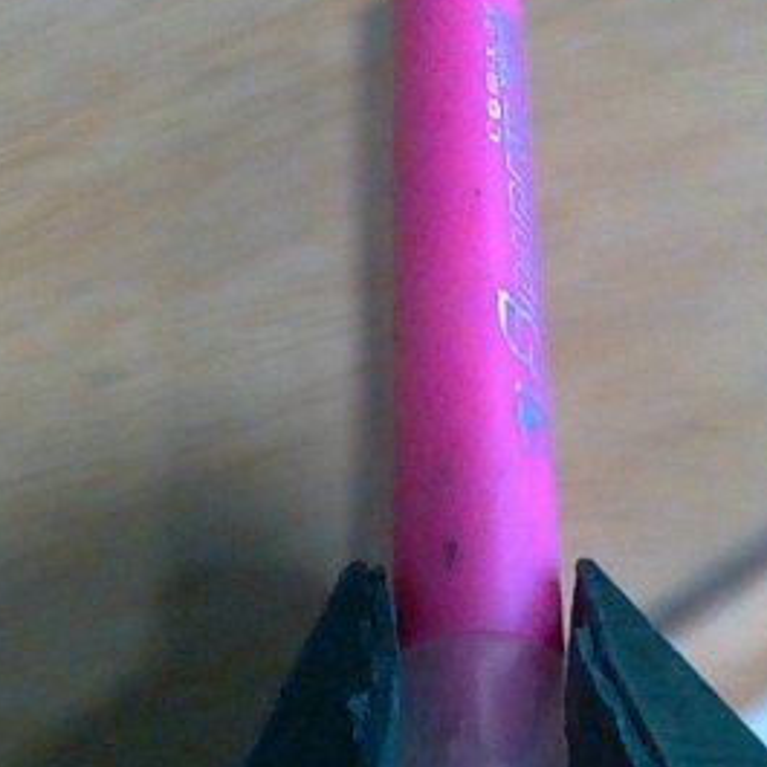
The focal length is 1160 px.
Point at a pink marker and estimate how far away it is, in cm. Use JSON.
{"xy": [473, 395], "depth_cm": 10.8}
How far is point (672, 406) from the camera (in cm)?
13.8
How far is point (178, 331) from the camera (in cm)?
14.4
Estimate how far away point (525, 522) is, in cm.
10.3
